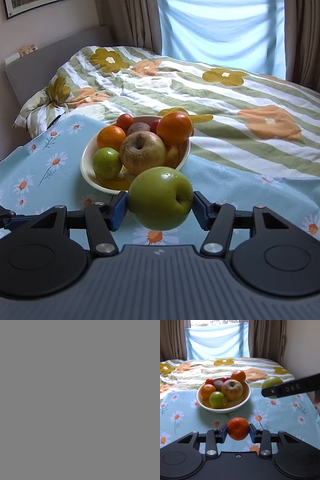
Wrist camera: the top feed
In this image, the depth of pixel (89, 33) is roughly 130.1 cm.
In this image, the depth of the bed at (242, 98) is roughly 79.3 cm.
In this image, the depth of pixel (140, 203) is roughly 12.0 cm.
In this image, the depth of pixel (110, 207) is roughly 10.3 cm.
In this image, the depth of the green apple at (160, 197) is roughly 11.7 cm.
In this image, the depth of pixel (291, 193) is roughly 24.7 cm.
